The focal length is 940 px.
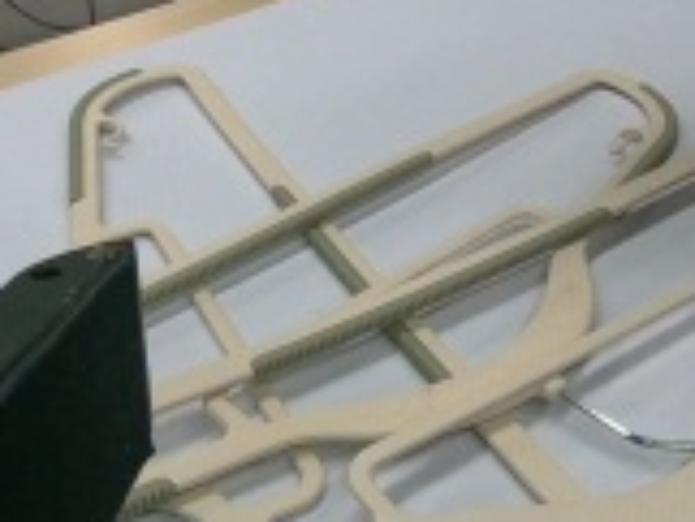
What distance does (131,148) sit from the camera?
42.4 centimetres

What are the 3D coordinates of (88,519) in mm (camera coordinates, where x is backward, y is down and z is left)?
(-86, 23, 23)

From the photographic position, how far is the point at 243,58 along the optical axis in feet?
1.652

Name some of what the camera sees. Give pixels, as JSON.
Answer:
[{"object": "hangers", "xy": [429, 360]}]

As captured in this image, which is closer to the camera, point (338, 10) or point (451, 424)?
point (451, 424)

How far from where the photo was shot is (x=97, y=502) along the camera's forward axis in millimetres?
87

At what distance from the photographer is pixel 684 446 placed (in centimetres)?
26.4

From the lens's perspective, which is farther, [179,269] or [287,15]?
[287,15]

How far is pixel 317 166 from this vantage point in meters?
0.405

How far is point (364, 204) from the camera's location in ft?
1.248

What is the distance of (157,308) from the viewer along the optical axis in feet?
1.081

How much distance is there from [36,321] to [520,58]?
44.4 cm

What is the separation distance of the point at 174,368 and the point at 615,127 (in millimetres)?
237

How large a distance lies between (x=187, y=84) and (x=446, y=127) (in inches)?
5.31

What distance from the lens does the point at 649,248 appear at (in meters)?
0.348

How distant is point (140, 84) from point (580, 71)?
22.2 cm

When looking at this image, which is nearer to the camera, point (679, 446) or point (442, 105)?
point (679, 446)

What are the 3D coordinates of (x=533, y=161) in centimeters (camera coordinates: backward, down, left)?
(-40.4, -4.4, -8.1)
